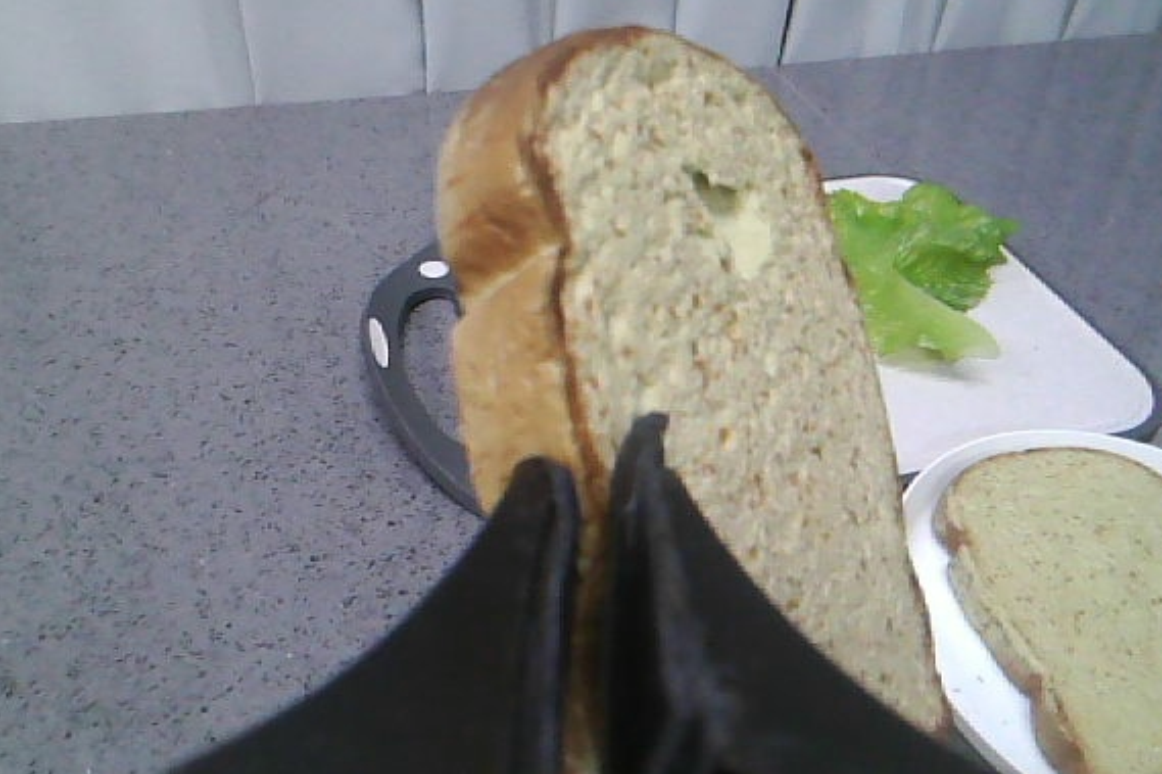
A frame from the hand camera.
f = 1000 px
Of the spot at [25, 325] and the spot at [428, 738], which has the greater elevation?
the spot at [428, 738]
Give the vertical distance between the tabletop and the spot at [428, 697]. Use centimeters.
approximately 24.5 cm
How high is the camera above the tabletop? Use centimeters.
approximately 30.8 cm
